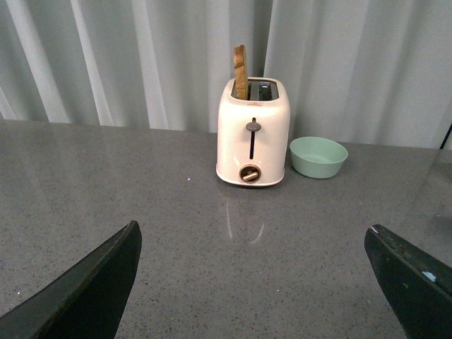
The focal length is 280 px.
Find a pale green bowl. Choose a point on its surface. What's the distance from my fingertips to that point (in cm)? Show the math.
Where the fingertips would meet: at (250, 232), depth: about 10.2 cm
Pale green bowl: at (314, 165), depth: about 55.7 cm
Ahead = object depth - fingertip depth = 55.7 - 10.2 = 45.5 cm
Right of the fingertips: about 16.7 cm
Down from the fingertips: about -3.7 cm
Distance = sqrt(ahead^2 + right^2 + down^2) = sqrt(45.5^2 + 16.7^2 + (-3.7)^2) = 48.6 cm
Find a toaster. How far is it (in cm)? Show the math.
Pixel: (253, 125)
Edges: (218, 129), (288, 133)
Size in the image = sqrt((288 - 218)^2 + (133 - 129)^2) = 70 px
Actual size: about 12.2 cm
Depth = focal length * actual size / size in the image = 280 * 12.2 / 70 = 48.8 cm
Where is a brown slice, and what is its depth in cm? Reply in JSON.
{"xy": [239, 49], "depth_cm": 50.5}
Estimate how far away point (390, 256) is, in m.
0.09
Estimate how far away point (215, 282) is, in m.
0.37
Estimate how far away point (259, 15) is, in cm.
61.4
